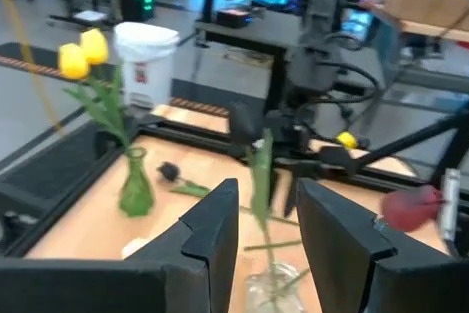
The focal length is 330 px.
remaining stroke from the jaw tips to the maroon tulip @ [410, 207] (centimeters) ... 12
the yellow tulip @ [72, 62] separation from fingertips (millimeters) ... 418
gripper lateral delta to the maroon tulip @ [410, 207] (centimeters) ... 12 right
